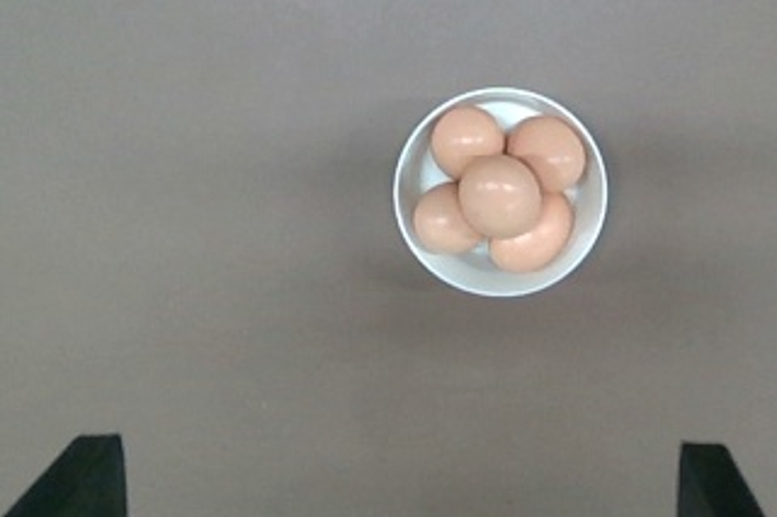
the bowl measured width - 12.0 cm
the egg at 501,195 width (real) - 4.5 cm
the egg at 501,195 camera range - 51.5 cm
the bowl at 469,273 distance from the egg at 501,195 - 5.6 cm
